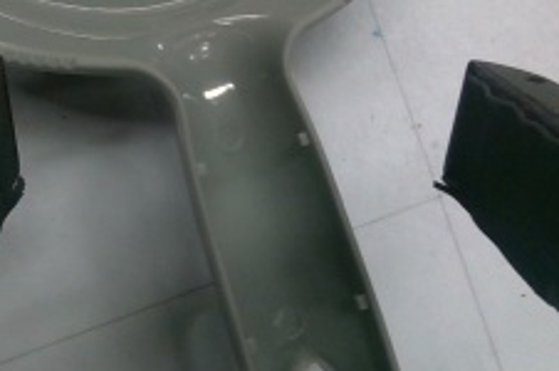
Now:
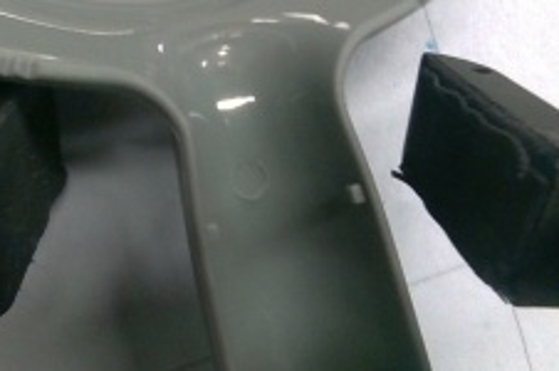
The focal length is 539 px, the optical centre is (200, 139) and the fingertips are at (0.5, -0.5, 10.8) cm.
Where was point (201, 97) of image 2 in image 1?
[191, 81]
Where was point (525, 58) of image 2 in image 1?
[456, 39]
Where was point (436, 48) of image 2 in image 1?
[381, 35]
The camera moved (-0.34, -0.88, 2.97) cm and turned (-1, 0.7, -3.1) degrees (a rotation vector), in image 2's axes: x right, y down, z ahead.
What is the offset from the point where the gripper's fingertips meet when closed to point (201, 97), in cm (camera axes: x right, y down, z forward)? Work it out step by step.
In image 1: (191, 81)
Lens distortion: small
Without the rotation = (191, 81) rotated by (1, -0.7, 3.1) degrees = (188, 71)
Disparity in y = 71 - 97 = -26 px
Pixels from centre = 71 - 139 = -68 px
Depth = (focal length * move down - pixels from centre * move ahead) / disparity = (539 * (-0.88) - (-68) * 2.97) / (-26) = (-474.32 - (-201.96)) / (-26) = -272.36 / (-26) = 10.5 cm
Right of the camera = (x - centre x) * depth / focal length = (201 - 200) * 10.5 / 539 = 0.0 cm
Down from the camera = (y - centre y) * depth / focal length = (97 - 139) * 10.5 / 539 = -0.8 cm
Offset = (right, down, depth) - fingertips = (0.0, -0.8, 10.5) - (0.5, -0.5, 10.8) = (-0.5, -0.3, -0.3) cm
If I closed now, would that point be between the fingertips? yes
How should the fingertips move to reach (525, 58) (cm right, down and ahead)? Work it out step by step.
In image 1: (456, 39)
Lens distortion: small
Without the rotation = (456, 39) rotated by (1, -0.7, 3.1) degrees = (454, 44)
Disparity in x = 454 - 525 = -71 px
Pixels from centre = 454 - 200 = 254 px
Depth = (focal length * move right - pixels from centre * move ahead) / disparity = (539 * (-0.34) - 254 * 2.97) / (-71) = (-183.26 - 754.38) / (-71) = -937.64 / (-71) = 13.2 cm
Right of the camera = (x - centre x) * depth / focal length = (525 - 200) * 13.2 / 539 = 8.0 cm
Down from the camera = (y - centre y) * depth / focal length = (58 - 139) * 13.2 / 539 = -2.0 cm
Offset = (right, down, depth) - fingertips = (8.0, -2.0, 13.2) - (0.5, -0.5, 10.8) = (7.5, -1.5, 2.4) cm
If I closed now, would that point be between the fingertips? no
